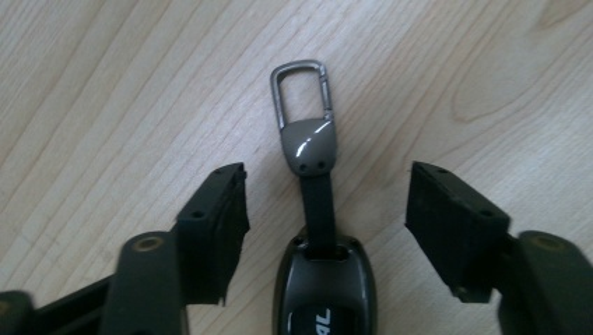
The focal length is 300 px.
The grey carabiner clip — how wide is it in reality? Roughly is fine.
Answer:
It measures about 21 millimetres.
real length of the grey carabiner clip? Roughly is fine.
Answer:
close to 43 millimetres
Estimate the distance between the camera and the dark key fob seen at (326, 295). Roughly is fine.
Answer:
Approximately 113 millimetres.
